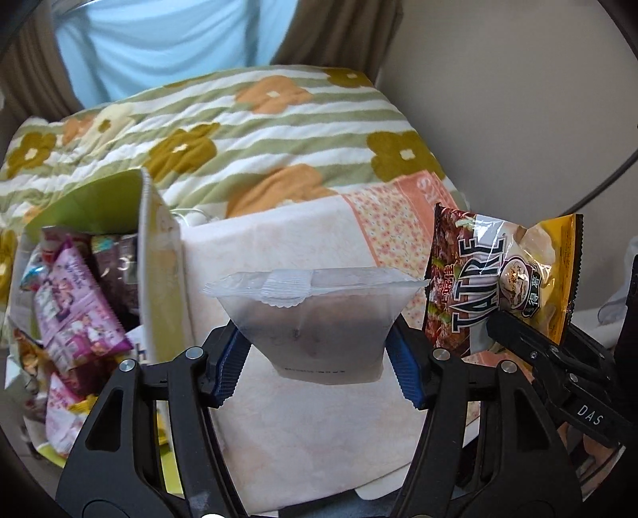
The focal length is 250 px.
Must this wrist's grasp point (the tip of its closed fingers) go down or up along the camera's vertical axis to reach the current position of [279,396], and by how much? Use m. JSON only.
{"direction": "down", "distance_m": 0.133}

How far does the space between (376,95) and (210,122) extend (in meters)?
0.657

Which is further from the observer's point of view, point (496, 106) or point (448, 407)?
point (496, 106)

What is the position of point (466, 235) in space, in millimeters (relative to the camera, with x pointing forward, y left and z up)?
(126, -87, 5)

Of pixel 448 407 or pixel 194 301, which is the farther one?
pixel 194 301

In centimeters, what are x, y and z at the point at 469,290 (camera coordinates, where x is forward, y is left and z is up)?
(12.0, -8.7, -2.6)

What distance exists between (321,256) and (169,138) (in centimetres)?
66.0

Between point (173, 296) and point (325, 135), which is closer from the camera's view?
point (173, 296)

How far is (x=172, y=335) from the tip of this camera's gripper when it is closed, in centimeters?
14.7

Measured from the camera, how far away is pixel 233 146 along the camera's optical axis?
24.52 inches

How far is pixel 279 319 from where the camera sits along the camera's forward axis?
8.1 cm

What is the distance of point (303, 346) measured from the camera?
3.41 inches

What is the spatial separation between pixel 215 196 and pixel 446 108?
875 mm

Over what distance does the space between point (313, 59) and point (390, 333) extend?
132.1cm

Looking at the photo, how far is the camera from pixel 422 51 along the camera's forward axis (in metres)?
0.729

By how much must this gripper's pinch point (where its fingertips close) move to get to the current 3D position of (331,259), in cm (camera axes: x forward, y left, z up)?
(18.9, -1.7, 1.6)

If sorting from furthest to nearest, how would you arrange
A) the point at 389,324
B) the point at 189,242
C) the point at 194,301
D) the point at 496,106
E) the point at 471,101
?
1. the point at 471,101
2. the point at 496,106
3. the point at 189,242
4. the point at 194,301
5. the point at 389,324

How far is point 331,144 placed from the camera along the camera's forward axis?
677 millimetres

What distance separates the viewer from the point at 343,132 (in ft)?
2.335

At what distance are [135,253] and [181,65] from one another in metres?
1.248

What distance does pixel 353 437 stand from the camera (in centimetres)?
21.6

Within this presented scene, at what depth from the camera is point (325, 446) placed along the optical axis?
20.8cm

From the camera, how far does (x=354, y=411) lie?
9.17 inches

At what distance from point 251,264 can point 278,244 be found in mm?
45

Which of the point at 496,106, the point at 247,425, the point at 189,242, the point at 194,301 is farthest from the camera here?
the point at 496,106

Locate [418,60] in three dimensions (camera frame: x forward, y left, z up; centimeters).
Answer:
(77.2, -43.1, 79.5)

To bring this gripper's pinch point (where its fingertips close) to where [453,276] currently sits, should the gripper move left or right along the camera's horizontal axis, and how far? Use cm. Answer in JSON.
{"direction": "right", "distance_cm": 8.2}
